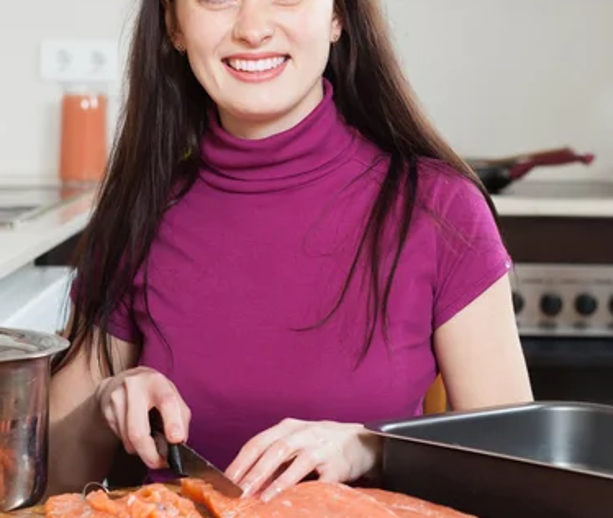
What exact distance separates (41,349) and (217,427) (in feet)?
1.89

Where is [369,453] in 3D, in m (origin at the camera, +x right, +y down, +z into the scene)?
(0.05, 0.16, 1.26)

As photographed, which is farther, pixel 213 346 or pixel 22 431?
pixel 213 346

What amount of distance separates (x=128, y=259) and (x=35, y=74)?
2073 mm

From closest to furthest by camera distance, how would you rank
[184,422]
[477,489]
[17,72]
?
[477,489] < [184,422] < [17,72]

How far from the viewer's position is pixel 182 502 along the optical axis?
1089 millimetres

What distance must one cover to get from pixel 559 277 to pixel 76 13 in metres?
1.37

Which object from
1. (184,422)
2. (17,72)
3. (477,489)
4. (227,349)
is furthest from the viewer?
(17,72)

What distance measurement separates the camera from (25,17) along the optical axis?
372 cm

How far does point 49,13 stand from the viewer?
12.2ft

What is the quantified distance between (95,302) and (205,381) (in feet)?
0.60

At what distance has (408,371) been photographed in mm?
1677

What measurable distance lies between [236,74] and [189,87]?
0.18 meters

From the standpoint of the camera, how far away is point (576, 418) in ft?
3.91

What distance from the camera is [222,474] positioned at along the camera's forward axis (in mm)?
1186

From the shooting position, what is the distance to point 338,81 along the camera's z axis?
1822 mm

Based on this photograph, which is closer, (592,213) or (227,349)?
(227,349)

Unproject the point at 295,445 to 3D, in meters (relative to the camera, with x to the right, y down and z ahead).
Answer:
(-0.01, 0.15, 1.23)

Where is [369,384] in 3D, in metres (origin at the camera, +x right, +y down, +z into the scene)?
(0.07, 0.14, 1.65)

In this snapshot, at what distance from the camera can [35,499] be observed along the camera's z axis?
3.70 feet

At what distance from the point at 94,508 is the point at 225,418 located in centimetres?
57

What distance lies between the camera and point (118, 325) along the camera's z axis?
5.80 feet

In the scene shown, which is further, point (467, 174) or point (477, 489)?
point (467, 174)
